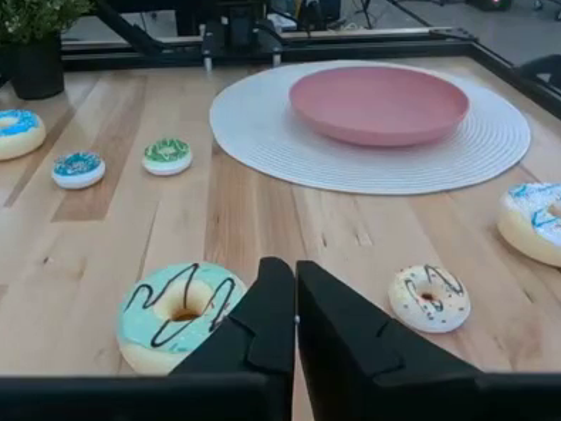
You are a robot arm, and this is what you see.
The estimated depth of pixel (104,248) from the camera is 0.35 m.
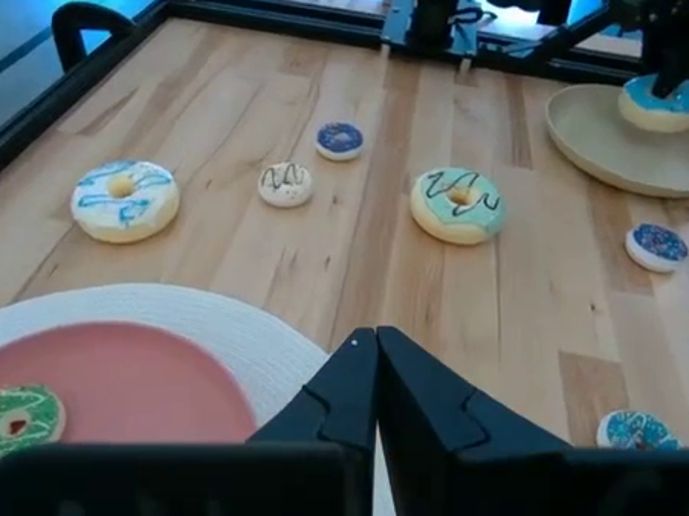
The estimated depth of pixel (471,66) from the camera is 0.67 m.
